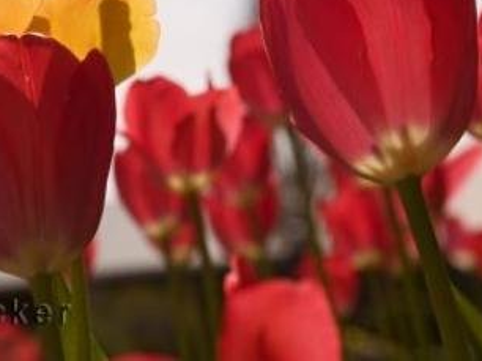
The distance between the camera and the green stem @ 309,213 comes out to 0.87m.
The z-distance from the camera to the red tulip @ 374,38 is 0.51m.
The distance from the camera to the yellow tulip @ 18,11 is 0.53m.
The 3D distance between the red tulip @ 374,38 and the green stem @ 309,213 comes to 0.37m.
